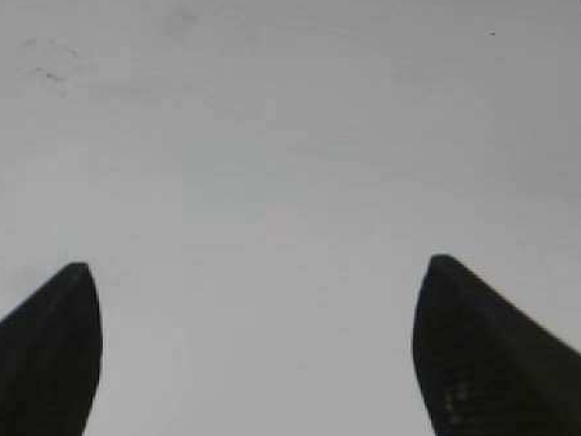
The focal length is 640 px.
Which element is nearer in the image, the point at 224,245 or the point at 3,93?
the point at 224,245

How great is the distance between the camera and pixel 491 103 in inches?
17.35

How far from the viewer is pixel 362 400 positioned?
0.324 metres

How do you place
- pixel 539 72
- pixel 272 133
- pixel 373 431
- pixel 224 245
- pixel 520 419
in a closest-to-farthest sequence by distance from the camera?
pixel 520 419, pixel 373 431, pixel 224 245, pixel 272 133, pixel 539 72

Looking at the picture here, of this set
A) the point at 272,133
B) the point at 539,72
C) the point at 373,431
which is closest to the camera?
the point at 373,431

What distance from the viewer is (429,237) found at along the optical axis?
378mm

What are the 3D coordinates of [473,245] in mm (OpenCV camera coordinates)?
(106, 16, 378)

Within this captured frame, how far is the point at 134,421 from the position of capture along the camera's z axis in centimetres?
30.9

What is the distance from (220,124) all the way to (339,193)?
0.091 metres

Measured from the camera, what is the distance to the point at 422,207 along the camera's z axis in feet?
1.277

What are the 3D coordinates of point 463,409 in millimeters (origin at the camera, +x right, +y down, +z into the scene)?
(27, 30, 103)

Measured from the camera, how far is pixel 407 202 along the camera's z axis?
39.1cm

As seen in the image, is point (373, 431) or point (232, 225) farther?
point (232, 225)

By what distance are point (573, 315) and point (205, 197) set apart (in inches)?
8.49

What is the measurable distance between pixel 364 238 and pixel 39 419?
0.294 m

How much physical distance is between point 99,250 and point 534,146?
0.925 ft

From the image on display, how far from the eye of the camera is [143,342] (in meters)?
0.329

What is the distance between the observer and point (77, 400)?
108 mm

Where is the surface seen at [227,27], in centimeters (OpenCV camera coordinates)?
(-4.7, -14.1, 46.4)

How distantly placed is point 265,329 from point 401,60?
0.754ft

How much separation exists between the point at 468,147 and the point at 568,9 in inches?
6.96

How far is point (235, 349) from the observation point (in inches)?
13.07

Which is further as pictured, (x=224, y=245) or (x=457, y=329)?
(x=224, y=245)
